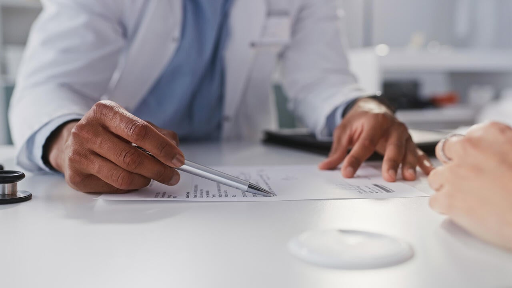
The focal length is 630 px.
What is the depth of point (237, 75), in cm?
97.7
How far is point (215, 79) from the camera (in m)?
0.97
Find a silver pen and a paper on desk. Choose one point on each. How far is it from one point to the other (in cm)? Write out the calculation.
Silver pen: at (219, 177), depth ≈ 51.9 cm
Paper on desk: at (277, 185), depth ≈ 56.0 cm
Offset across the image ≈ 5.0 cm
Depth offset = 56.0 − 51.9 = 4.1 cm
Total distance = √(offset across the image² + depth offset²) = √(5.0² + 4.1²) = 6.5 cm
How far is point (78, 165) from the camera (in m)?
0.53
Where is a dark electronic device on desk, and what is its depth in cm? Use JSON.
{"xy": [325, 147], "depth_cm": 76.8}
